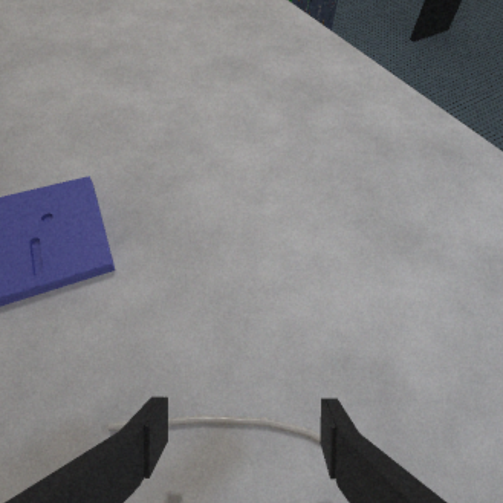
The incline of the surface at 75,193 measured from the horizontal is 0 deg.
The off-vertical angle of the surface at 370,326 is 90 deg.
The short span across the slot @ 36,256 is 0.6 centimetres.
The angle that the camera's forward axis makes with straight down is 34 deg.
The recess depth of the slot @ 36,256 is 0.4 centimetres.
